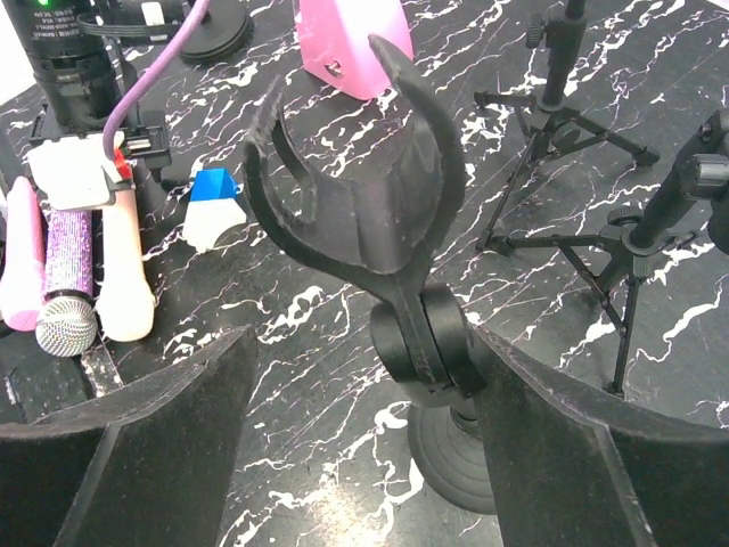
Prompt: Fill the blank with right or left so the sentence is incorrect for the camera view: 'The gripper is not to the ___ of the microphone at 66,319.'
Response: Right

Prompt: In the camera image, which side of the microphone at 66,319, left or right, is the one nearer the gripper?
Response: Right

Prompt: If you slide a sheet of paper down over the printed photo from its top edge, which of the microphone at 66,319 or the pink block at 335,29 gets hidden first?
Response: The pink block

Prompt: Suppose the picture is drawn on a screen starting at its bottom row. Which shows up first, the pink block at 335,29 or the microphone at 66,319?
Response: The microphone

